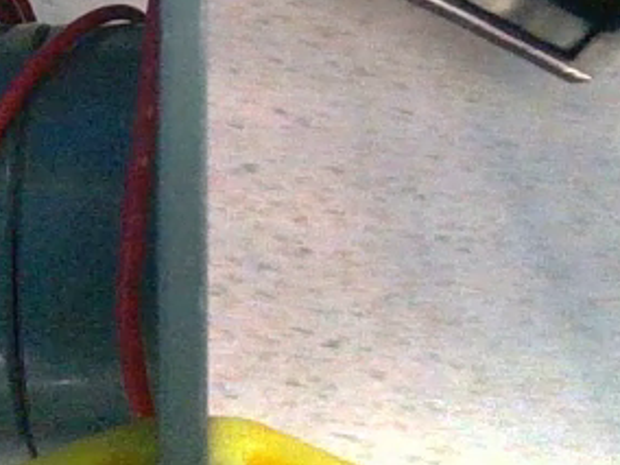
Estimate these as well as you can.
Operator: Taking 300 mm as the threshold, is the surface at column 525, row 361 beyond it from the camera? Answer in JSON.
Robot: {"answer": true}
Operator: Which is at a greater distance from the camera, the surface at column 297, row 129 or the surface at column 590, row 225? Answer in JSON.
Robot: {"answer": "surface at column 590, row 225"}
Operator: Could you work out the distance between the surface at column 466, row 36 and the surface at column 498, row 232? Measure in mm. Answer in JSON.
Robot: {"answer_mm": 87}
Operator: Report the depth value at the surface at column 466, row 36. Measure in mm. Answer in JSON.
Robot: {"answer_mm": 385}
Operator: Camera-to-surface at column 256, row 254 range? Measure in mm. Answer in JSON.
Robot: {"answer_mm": 315}
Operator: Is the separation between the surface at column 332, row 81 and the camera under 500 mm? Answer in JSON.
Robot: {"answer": true}
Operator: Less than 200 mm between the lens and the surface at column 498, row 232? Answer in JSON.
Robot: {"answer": false}
